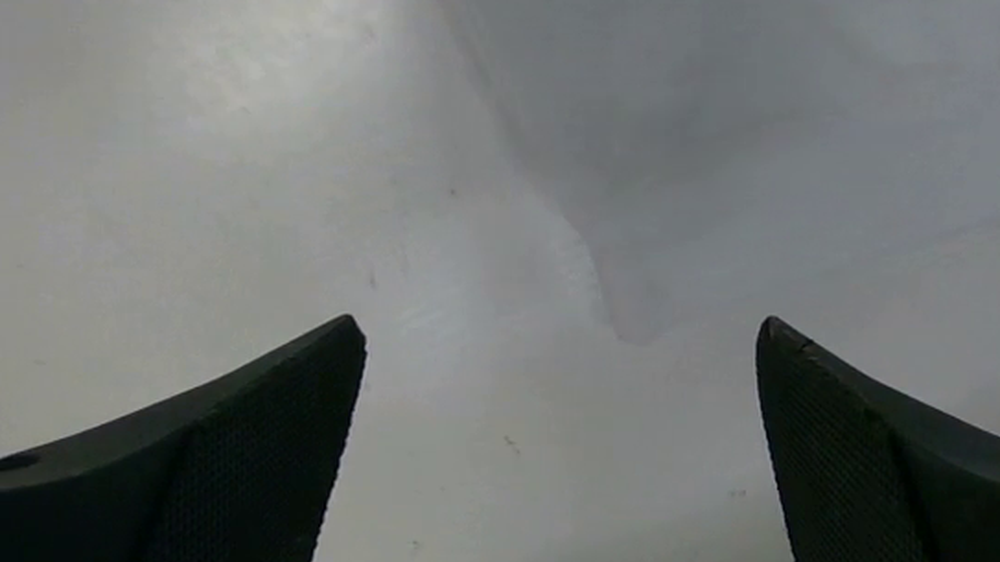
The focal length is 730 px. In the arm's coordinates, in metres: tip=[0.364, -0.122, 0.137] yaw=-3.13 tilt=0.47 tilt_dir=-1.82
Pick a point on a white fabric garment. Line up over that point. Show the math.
White fabric garment: pixel (790, 37)
Going straight down, the gripper lands at: (524, 141)
Gap right in the picture ≈ 0.098 m
Gap up in the picture ≈ 0.037 m
Picture right, in the arm's axes = (cos(yaw), sin(yaw)) = (cos(-3.13), sin(-3.13)) = (-1.000, -0.012)
Picture up, in the arm's axes = (-sin(yaw), cos(yaw)) = (0.012, -1.000)
Move = gap right * picture right + gap up * picture up = 0.098 * (-1.000, -0.012) + 0.037 * (0.012, -1.000) = (-0.098, -0.038) m
Target = tip + move = (0.364, -0.122) + (-0.098, -0.038) = (0.266, -0.160) m
Length of the move = sqrt((-0.098)^2 + (-0.038)^2) = 0.105 m
Lined up before moving (within 0.02 m)? 0.105 >= 0.02, so no
